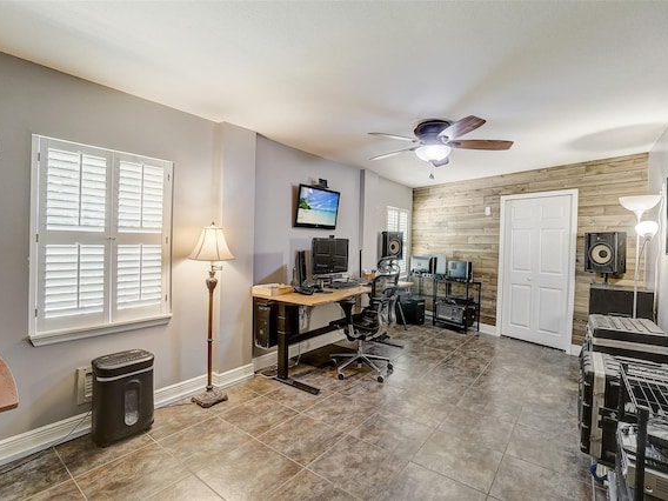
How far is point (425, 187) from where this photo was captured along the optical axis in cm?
591

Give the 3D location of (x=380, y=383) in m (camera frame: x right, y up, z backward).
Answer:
(0.47, -1.35, -3.13)

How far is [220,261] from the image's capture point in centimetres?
299

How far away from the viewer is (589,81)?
213 centimetres

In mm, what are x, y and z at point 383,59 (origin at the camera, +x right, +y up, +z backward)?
(307, 1178, -1912)

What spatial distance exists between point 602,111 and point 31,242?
440 cm

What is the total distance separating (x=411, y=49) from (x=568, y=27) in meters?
0.79

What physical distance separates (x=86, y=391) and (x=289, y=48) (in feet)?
8.94

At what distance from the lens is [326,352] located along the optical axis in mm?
4054

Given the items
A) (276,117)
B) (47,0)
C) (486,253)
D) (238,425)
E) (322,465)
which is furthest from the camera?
(486,253)

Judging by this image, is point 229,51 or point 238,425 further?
point 238,425

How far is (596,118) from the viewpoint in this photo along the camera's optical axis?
8.91 ft

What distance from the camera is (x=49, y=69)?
2.09m

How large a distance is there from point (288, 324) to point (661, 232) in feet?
11.9

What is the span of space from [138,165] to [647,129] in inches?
182

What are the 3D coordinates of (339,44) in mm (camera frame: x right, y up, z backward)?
(29, 1182, -1775)

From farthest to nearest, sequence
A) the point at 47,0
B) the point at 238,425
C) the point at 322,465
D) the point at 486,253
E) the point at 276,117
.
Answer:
the point at 486,253
the point at 276,117
the point at 238,425
the point at 322,465
the point at 47,0

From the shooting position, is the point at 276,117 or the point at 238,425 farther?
the point at 276,117

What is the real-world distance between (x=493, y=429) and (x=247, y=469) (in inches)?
72.1

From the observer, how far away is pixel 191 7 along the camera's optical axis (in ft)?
4.97

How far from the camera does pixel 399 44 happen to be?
176 cm

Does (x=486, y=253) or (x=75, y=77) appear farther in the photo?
(x=486, y=253)

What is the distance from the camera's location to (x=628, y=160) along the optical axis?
12.4 ft
